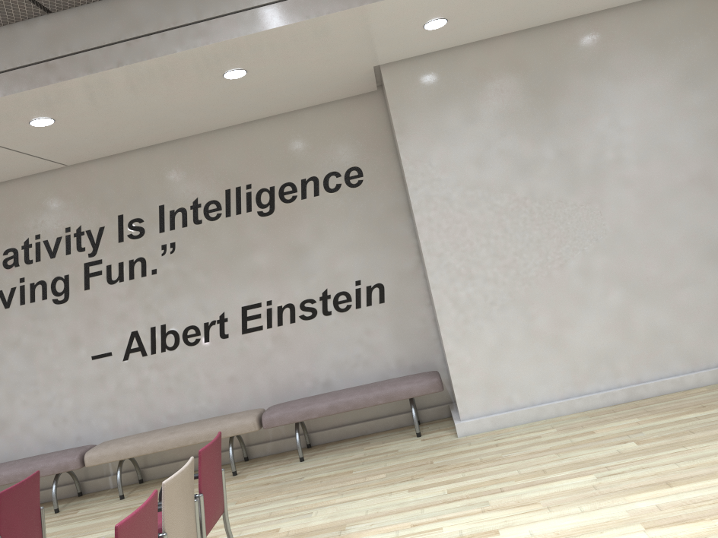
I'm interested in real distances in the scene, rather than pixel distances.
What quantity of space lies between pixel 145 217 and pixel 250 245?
1.19 meters

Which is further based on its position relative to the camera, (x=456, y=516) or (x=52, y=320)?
(x=52, y=320)

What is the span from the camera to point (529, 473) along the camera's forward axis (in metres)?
4.85

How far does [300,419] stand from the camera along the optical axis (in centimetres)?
661

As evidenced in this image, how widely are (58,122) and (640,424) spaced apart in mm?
5433

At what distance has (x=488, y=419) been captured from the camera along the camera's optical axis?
20.2 ft

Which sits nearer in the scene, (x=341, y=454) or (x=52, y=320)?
(x=341, y=454)

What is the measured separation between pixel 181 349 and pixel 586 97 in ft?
15.8

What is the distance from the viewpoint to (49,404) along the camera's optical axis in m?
7.40

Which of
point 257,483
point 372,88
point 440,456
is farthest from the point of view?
point 372,88

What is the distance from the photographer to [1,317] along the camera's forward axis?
7420 millimetres

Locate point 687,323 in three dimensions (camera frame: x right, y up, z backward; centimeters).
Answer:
(297, -49, -608)

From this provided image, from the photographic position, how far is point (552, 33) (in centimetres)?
614

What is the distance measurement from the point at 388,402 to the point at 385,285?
1.26 meters

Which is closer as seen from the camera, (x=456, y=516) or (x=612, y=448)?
(x=456, y=516)

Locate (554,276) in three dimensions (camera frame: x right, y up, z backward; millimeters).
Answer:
(1787, -73, -6164)

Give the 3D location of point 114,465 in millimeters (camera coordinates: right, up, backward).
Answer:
(-2657, -2137, -7350)

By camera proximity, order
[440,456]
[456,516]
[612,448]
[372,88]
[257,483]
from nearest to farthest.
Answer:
[456,516] → [612,448] → [440,456] → [257,483] → [372,88]

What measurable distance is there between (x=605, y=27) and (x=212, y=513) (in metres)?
5.23

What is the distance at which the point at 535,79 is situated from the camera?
6157mm

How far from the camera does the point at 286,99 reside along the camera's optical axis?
662cm

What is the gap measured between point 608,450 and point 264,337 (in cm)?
369

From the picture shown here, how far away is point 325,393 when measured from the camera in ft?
22.8
